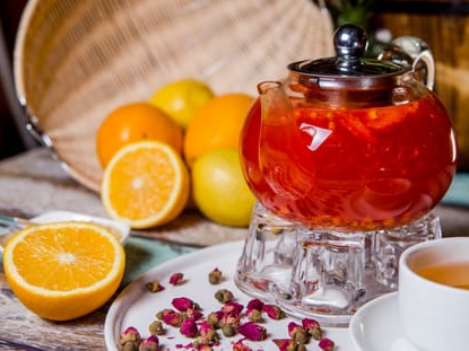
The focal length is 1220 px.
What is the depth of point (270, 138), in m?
0.73
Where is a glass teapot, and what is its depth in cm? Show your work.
Location: (350, 138)
Opposite edges: (244, 174), (441, 106)
Apparent span = sqrt((441 - 244)**2 + (174 - 106)**2) = 208 px
Physical span ~ 12.4 cm
Distance from the camera = focal length * physical span / apparent span = 1220 * 12.4 / 208 = 72.7 cm
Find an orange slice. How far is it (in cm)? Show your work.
Location: (63, 268)
Opposite edges: (5, 270), (124, 265)
Apparent span = sqrt((124 - 5)**2 + (270 - 265)**2) = 119 px
Physical span ~ 7.5 cm
Distance from the camera = focal length * physical span / apparent span = 1220 * 7.5 / 119 = 76.9 cm
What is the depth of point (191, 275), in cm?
81.4
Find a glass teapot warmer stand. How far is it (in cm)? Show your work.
Location: (323, 264)
Opposite edges: (235, 273), (439, 237)
Apparent span = sqrt((439 - 235)**2 + (273 - 237)**2) = 207 px
Physical span ~ 12.9 cm
Distance from the camera = focal length * physical span / apparent span = 1220 * 12.9 / 207 = 76.0 cm
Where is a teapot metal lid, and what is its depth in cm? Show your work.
Location: (349, 61)
Opposite edges: (291, 63), (410, 68)
Apparent span = sqrt((410 - 291)**2 + (68 - 63)**2) = 119 px
Physical span ~ 7.2 cm
Distance from the camera = focal length * physical span / apparent span = 1220 * 7.2 / 119 = 73.8 cm
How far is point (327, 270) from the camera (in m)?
0.74
